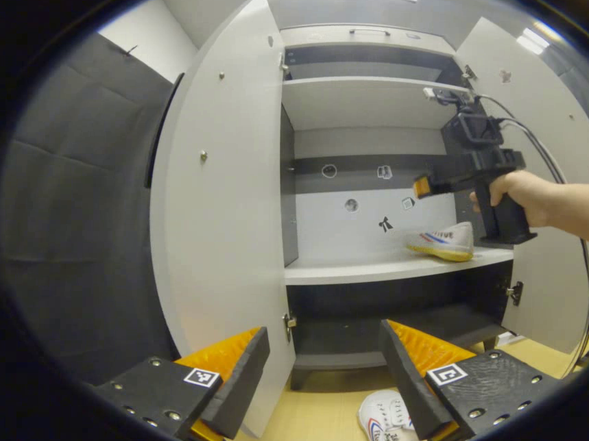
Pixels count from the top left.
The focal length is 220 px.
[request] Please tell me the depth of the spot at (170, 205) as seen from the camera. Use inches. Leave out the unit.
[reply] 4.4
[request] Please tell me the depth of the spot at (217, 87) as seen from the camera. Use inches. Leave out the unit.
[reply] 6.0
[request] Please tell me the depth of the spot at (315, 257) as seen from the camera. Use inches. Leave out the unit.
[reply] 22.8
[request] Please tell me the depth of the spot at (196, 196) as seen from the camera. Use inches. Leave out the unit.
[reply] 5.6
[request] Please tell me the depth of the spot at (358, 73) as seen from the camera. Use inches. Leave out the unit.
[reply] 19.9
